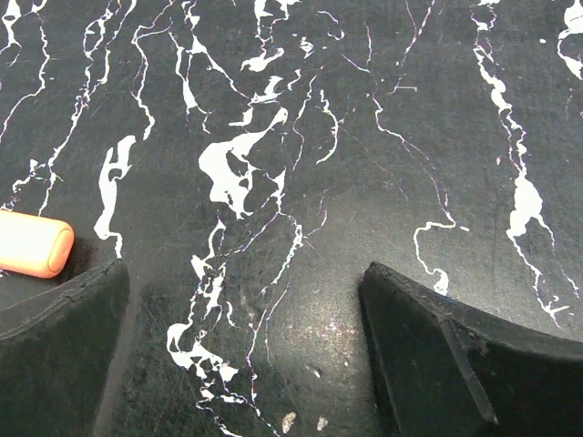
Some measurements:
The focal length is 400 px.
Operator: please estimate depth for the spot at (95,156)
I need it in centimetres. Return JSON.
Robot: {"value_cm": 18}
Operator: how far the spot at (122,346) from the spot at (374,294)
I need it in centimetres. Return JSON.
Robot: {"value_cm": 10}
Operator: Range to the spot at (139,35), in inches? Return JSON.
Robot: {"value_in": 8}
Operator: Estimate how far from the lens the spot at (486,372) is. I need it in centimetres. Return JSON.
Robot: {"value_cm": 8}
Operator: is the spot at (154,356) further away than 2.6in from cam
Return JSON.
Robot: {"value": true}
